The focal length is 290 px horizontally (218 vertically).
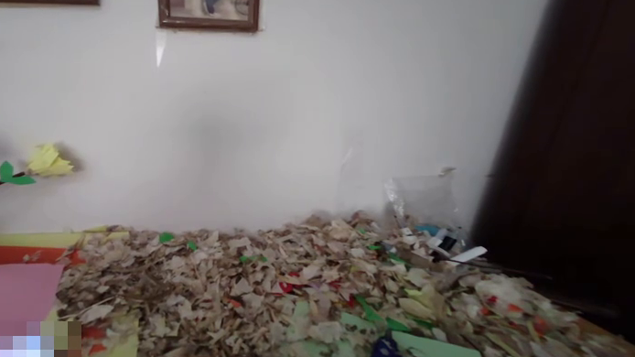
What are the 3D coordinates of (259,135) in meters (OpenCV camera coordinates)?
(-0.111, -0.111, 0.559)

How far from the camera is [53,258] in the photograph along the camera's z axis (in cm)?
40.0

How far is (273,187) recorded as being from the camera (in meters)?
0.603

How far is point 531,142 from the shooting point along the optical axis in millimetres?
730

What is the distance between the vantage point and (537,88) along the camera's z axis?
2.253 ft

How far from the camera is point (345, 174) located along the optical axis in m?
0.654

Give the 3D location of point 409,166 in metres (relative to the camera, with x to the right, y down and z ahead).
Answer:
(0.178, -0.036, 0.713)

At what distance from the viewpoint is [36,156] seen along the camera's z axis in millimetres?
328

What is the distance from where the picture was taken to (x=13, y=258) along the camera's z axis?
0.368 m

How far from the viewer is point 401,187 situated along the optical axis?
0.718 meters

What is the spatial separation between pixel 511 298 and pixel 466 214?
0.280 meters

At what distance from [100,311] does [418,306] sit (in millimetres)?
428

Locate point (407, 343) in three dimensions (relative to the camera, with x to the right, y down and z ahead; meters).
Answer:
(0.101, 0.275, 0.459)

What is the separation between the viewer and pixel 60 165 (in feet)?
1.102
